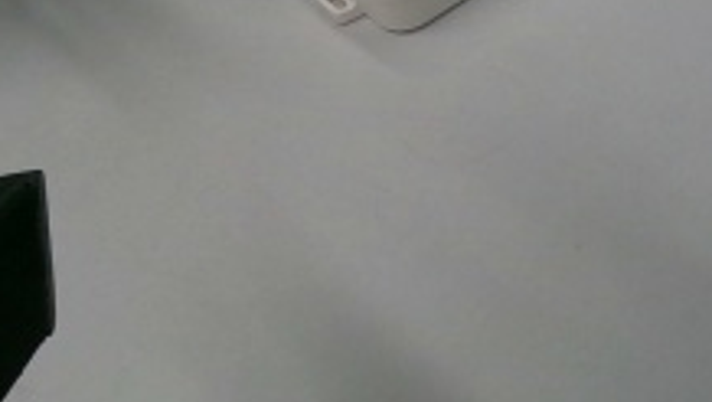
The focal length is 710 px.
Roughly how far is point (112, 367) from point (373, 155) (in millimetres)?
96

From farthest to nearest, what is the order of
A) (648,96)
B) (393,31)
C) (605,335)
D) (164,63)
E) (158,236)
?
(164,63) → (393,31) → (158,236) → (648,96) → (605,335)

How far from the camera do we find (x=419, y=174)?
206 mm

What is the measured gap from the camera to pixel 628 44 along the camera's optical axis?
0.695 feet

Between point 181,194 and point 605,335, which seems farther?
point 181,194

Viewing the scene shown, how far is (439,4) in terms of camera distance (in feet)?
0.771

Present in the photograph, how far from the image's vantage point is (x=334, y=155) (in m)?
0.219

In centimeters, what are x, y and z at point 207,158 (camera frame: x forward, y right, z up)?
(23.5, -5.0, 1.4)

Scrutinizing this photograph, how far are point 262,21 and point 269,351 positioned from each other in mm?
138

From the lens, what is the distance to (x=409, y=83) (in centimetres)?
22.8

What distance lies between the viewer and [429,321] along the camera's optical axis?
0.179 metres

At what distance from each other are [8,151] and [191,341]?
0.428ft

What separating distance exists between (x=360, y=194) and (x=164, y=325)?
67 millimetres

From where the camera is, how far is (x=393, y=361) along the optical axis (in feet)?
0.575

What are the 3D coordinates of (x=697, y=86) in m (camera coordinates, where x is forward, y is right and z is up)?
(0.196, 0.093, 0.031)

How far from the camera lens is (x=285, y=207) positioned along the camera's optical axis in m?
0.212

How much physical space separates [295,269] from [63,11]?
0.203 m

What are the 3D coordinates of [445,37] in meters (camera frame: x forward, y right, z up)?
(0.236, 0.030, 0.055)

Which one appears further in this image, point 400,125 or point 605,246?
point 400,125

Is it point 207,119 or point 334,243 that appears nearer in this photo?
point 334,243

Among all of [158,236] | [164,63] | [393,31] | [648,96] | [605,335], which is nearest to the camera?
[605,335]

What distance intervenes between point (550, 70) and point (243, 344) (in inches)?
4.71

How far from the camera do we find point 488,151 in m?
0.204
